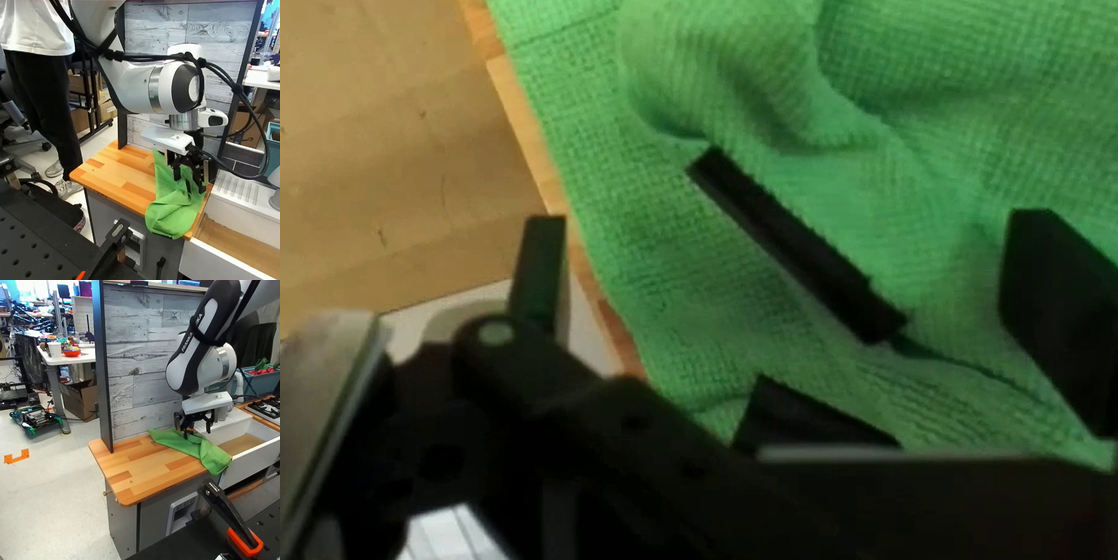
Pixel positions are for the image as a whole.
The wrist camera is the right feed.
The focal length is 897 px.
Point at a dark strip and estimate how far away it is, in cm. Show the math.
Position in the image: (795, 243)
Edge pixels: (702, 155), (892, 337)
Apparent size = √((892 - 702)² + (337 - 155)²) = 263 px
Physical size ≈ 4.6 cm
Distance from the camera = focal length · physical size / apparent size = 897 · 4.6 / 263 = 15.7 cm
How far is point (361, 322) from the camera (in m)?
0.112
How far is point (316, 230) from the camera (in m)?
0.341
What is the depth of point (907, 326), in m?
0.167
